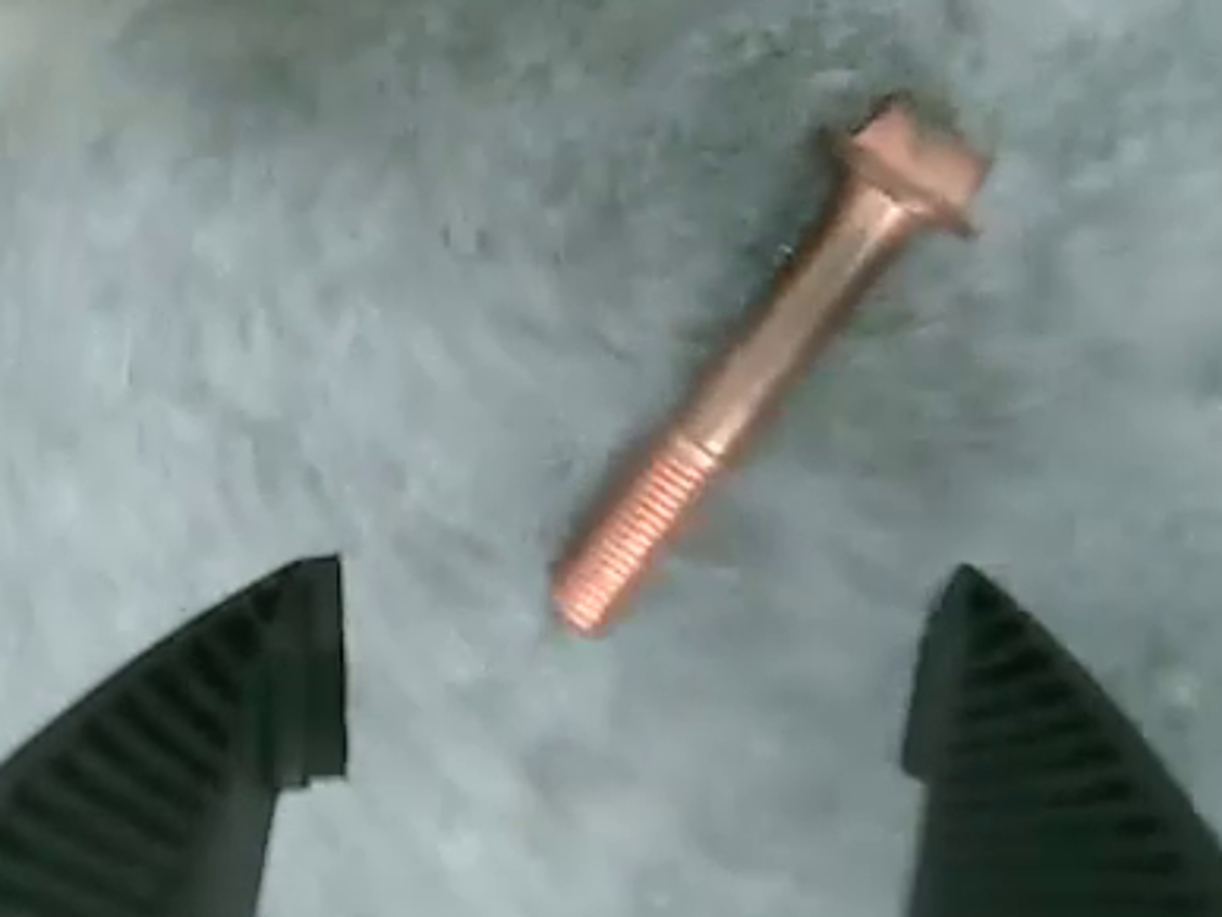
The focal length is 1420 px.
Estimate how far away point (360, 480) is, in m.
0.187
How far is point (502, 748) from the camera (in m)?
0.192
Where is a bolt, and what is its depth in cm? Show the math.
Location: (773, 363)
Endpoints: (565, 548), (947, 133)
Span in pixels = sqrt((947 - 565)^2 + (548 - 133)^2) = 564 px
True span: about 6.9 cm
Distance from the camera = focal length * true span / span in pixels = 1420 * 6.9 / 564 = 17.4 cm
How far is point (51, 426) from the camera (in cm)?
19.1
